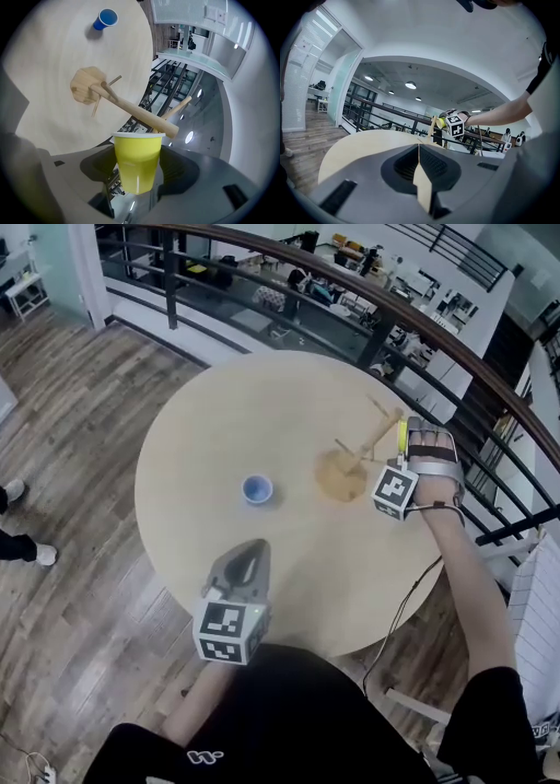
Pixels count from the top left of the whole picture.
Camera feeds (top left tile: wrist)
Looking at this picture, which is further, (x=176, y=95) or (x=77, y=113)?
(x=176, y=95)

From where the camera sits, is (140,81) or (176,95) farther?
(176,95)

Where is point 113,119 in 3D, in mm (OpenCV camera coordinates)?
(-184, 50, 470)

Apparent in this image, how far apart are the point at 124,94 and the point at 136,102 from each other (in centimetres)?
19.4

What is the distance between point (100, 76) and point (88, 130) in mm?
300

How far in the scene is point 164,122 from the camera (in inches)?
3.78

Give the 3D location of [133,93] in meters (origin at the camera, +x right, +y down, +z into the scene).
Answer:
(-0.039, -0.157, 0.519)

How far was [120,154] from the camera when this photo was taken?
0.240 ft

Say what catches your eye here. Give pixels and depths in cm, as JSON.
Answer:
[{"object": "yellow cup", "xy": [137, 161], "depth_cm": 6.7}]

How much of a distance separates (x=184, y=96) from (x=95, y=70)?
7.29 metres

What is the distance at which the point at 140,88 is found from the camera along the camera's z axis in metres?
0.56

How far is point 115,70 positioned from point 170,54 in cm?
210.2

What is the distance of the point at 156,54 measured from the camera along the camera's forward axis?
64.21 inches

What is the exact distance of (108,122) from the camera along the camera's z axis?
1.446ft

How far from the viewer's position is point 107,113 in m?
0.40

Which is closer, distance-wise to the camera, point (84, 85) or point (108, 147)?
point (108, 147)

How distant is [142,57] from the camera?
15.19 inches

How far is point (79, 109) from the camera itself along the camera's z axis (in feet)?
0.80
